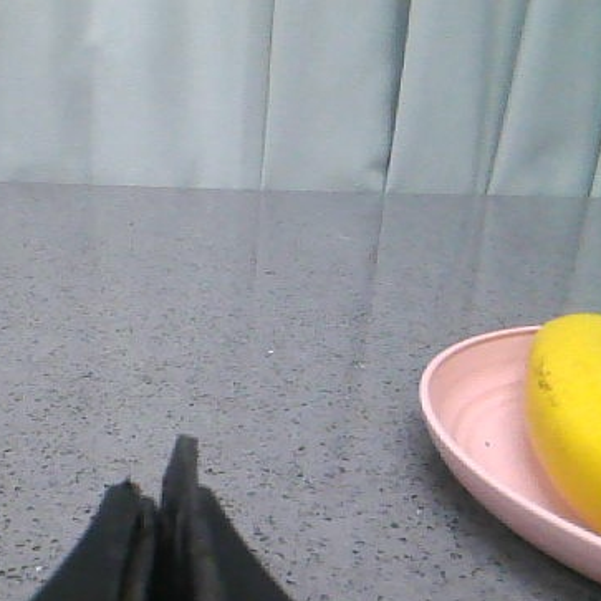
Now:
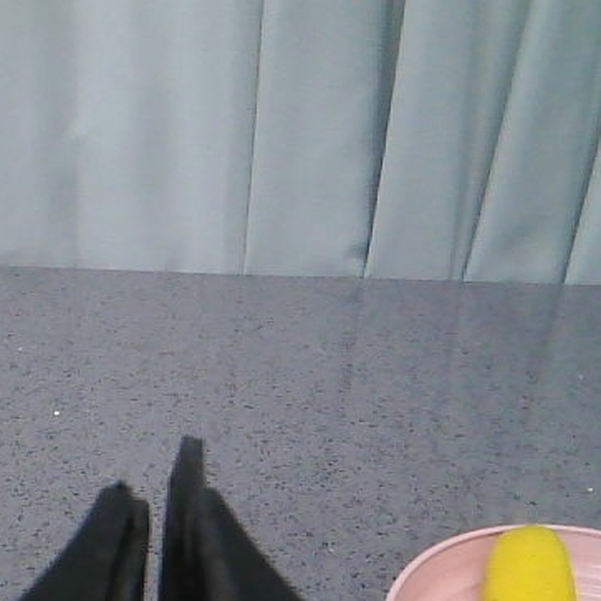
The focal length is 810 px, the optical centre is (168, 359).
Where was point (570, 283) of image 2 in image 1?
[596, 196]
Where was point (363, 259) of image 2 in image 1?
[383, 173]
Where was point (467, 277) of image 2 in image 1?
[491, 191]
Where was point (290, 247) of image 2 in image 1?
[309, 161]
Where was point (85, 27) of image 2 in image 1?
out of view
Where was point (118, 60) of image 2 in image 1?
out of view
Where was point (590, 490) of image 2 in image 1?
out of view
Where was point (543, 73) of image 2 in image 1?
out of view
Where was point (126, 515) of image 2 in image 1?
on the gripper
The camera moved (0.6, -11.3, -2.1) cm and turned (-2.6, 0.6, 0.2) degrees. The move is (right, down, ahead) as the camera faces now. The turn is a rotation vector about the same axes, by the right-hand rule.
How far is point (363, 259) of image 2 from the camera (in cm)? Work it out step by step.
Match in image 1: (383, 173)
Lens distortion: small
Corrected for the turn = (383, 173) rotated by (2.6, -0.6, -0.2) degrees = (376, 134)
Shift in y = 134 − 259 = -125 px
Pixels from centre = 134 − 359 = -225 px
Depth = (focal length × move down − pixels from centre × move ahead) / shift = (810 × (-11.3) − (-225) × (-2.1)) / (-125) = (-9153 − 472.5) / (-125) = -9625.5 / (-125) = 77.0 cm
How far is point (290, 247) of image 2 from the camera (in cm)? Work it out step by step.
Match in image 1: (309, 161)
Lens distortion: small
Corrected for the turn = (309, 161) rotated by (2.6, -0.6, -0.2) degrees = (301, 121)
Shift in y = 121 − 247 = -126 px
Pixels from centre = 121 − 359 = -238 px
Depth = (focal length × move down − pixels from centre × move ahead) / shift = (810 × (-11.3) − (-238) × (-2.1)) / (-126) = (-9153 − 499.8) / (-126) = -9652.8 / (-126) = 76.6 cm
